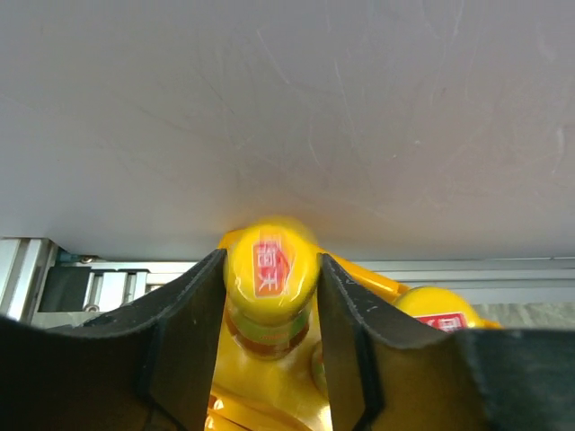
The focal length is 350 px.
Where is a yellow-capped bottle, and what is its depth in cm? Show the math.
Position in the image: (272, 265)
Edge pixels: (224, 281), (310, 297)
Size in the image = √((310 − 224)² + (297 − 281)²) = 87 px
Actual size ≈ 3.2 cm
Depth = focal length × actual size ÷ size in the image = 350 × 3.2 ÷ 87 = 12.9 cm
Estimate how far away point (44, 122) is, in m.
0.170
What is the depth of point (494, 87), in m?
0.154
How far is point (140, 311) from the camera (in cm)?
8.2
